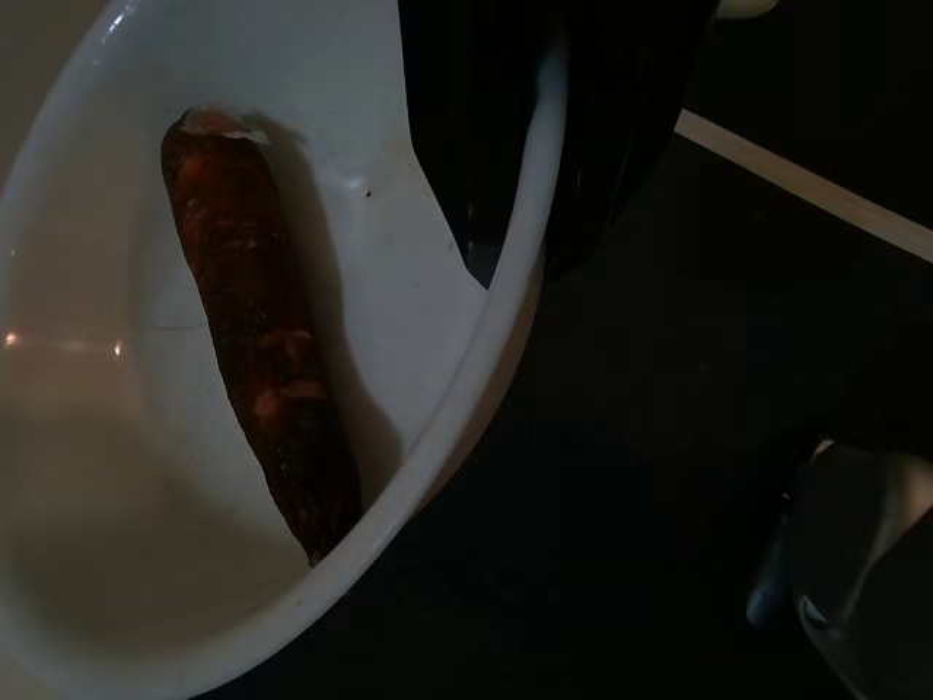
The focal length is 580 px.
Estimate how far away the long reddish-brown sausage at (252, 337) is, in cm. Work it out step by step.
Real span: about 2.1 cm
Edge pixels: (215, 348), (312, 320)
Span in the image = sqrt((312 - 215)^2 + (348 - 320)^2) = 101 px
Distance from the camera = focal length * real span / span in the image = 580 * 2.1 / 101 = 12.1 cm
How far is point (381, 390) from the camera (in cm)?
12.3
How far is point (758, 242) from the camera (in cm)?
42.0
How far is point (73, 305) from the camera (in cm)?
16.7
